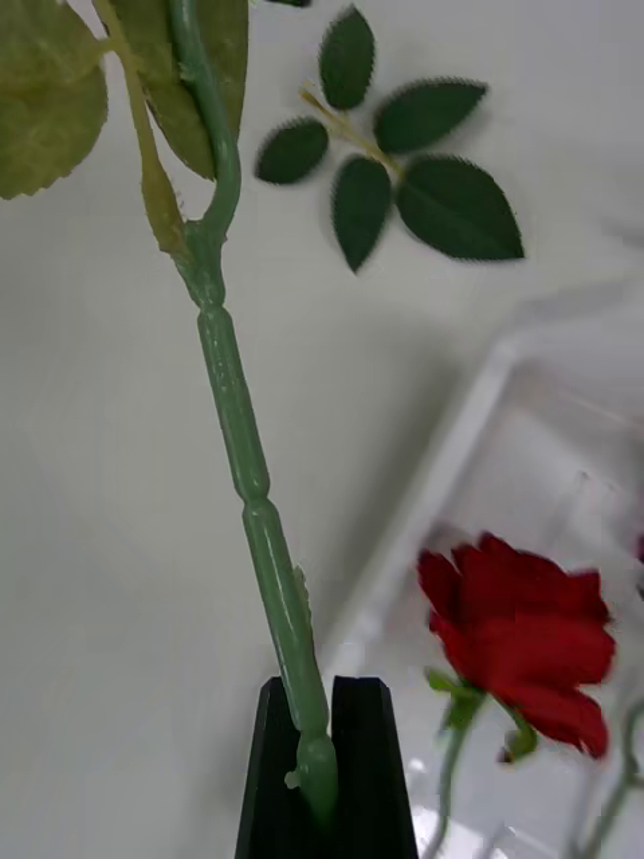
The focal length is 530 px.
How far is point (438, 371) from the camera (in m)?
0.283
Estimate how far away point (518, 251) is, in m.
0.269
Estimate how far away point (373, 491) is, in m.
0.287
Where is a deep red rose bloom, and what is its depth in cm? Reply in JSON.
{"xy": [529, 634], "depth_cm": 22.1}
